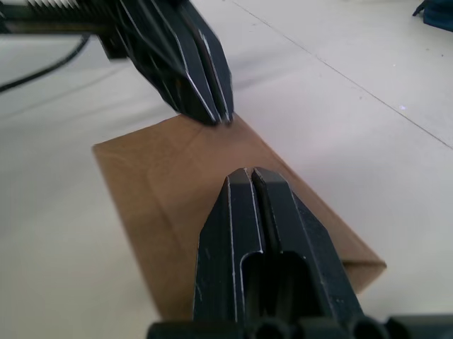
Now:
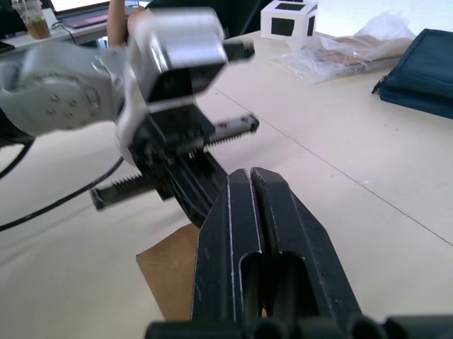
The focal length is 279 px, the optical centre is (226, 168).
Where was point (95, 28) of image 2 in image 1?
out of view
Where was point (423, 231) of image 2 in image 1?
out of view
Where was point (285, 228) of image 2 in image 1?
on the gripper
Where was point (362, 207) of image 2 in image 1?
[394, 135]
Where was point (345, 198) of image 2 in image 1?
[374, 123]
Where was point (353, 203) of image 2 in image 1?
[383, 130]
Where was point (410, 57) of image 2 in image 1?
out of view
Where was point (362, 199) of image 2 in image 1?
[394, 126]
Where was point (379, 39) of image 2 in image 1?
out of view
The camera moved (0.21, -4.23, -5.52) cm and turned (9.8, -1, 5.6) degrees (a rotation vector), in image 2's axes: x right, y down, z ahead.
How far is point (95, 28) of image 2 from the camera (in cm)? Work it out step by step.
In image 1: out of view, so can't triangulate
Depth ≈ 106.0 cm
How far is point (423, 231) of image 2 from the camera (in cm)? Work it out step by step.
In image 1: out of view, so can't triangulate
Depth ≈ 25.7 cm
